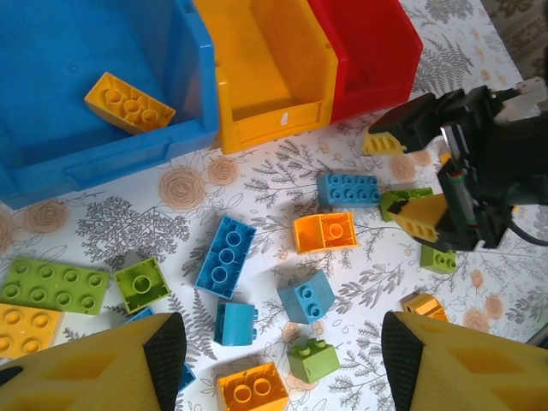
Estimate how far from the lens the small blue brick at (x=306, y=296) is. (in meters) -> 0.274 meters.
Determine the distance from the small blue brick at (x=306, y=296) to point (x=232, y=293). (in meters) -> 0.060 meters.
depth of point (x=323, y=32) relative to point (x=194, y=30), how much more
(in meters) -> 0.091 meters.
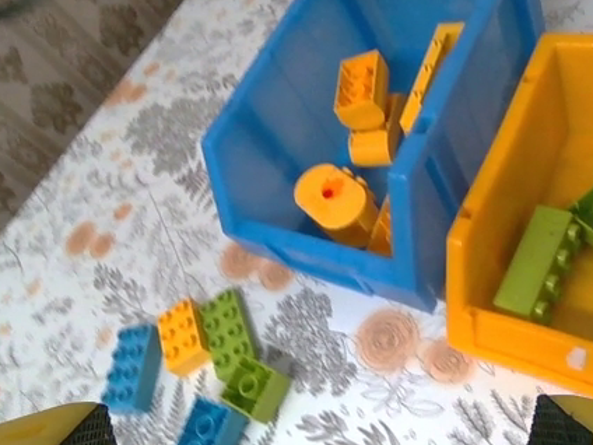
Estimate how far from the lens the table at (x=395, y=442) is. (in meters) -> 0.307 meters.
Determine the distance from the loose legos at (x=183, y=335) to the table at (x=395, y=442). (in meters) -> 0.172 meters.
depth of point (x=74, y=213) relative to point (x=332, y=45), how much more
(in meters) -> 0.182 meters.
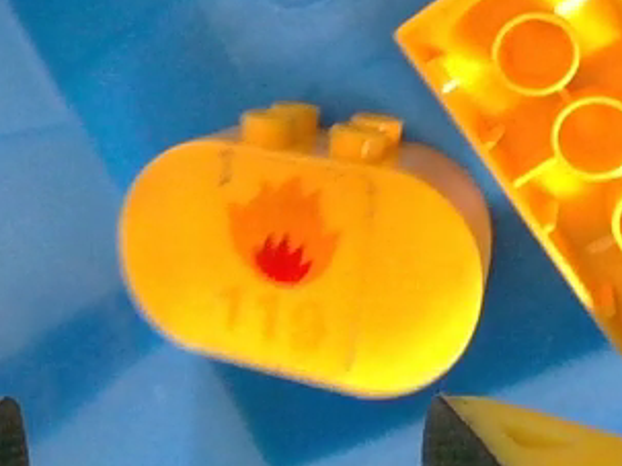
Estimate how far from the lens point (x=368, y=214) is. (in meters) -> 0.131 meters.
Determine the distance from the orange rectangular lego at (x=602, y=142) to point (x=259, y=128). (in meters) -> 0.054 meters.
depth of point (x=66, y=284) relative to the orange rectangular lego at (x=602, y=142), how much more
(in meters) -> 0.023 meters.
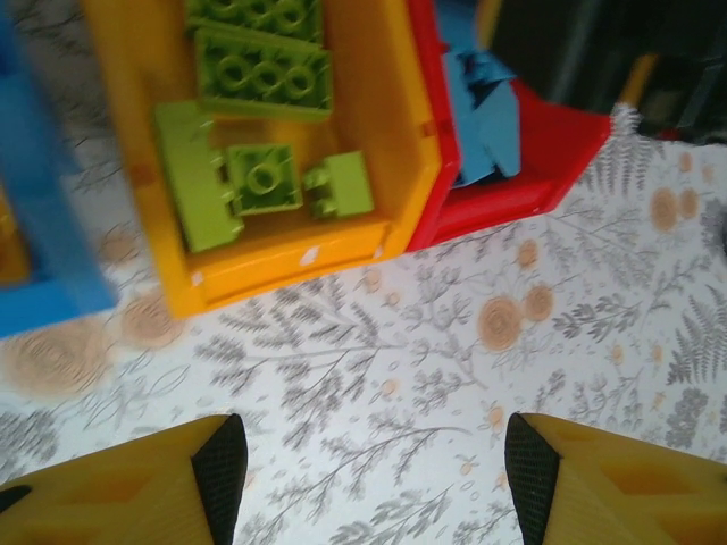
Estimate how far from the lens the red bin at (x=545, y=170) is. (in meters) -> 0.273 meters.
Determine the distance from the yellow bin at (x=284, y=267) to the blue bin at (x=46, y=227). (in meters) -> 0.103 meters.
